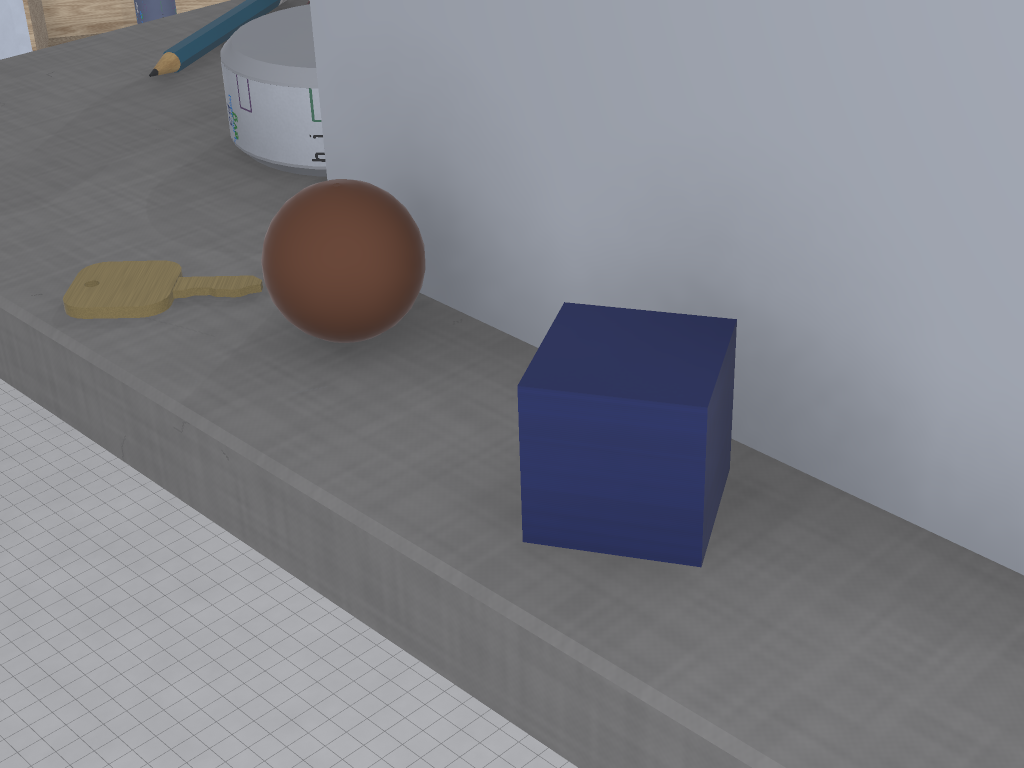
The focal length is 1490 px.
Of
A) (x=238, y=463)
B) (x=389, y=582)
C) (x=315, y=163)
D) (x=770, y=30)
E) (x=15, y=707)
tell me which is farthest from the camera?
(x=15, y=707)

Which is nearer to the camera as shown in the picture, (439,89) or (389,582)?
(389,582)

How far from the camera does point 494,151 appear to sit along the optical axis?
0.350 metres

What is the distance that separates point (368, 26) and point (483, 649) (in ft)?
0.538

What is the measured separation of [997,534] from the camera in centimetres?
28.1

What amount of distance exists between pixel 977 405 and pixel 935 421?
0.035ft

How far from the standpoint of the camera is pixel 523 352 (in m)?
0.363

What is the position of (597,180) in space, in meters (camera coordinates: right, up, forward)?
(0.019, 0.045, 0.327)

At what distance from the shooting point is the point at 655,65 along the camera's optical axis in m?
0.302

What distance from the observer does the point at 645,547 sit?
28.7cm

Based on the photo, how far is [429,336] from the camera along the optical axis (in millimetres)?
372

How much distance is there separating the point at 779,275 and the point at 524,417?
0.200 feet

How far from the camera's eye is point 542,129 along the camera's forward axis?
0.335m

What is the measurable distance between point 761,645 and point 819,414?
59mm

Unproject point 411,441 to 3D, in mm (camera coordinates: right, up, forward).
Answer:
(-22, -13, 329)

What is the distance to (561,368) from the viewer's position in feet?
0.926

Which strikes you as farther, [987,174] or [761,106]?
[761,106]
